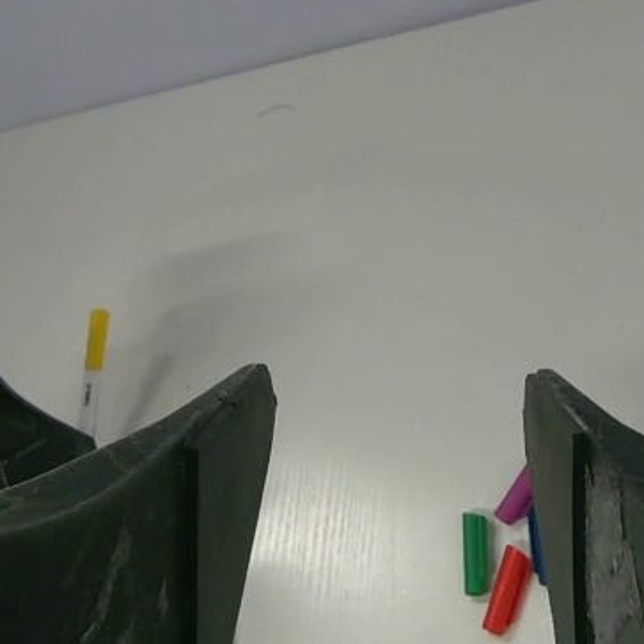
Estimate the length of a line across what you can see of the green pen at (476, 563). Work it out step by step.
Actual size: about 4.0 cm
Edges: (476, 513), (476, 595)
Apparent size = 595 - 513 = 82 px
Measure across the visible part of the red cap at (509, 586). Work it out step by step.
Actual size: about 4.0 cm
Edges: (494, 634), (521, 551)
Apparent size = sqrt((521 - 494)^2 + (634 - 551)^2) = 87 px
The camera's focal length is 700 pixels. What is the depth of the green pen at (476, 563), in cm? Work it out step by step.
Depth = focal length * actual size / apparent size = 700 * 4.0 / 82 = 34.1 cm
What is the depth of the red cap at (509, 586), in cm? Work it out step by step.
Depth = focal length * actual size / apparent size = 700 * 4.0 / 87 = 32.2 cm
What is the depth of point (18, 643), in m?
0.058
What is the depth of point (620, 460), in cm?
9.1
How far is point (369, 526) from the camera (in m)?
0.387
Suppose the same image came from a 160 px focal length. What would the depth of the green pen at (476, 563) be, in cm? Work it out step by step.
Depth = focal length * actual size / apparent size = 160 * 4.0 / 82 = 7.8 cm
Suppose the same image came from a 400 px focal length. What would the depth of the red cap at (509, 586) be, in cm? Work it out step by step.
Depth = focal length * actual size / apparent size = 400 * 4.0 / 87 = 18.4 cm
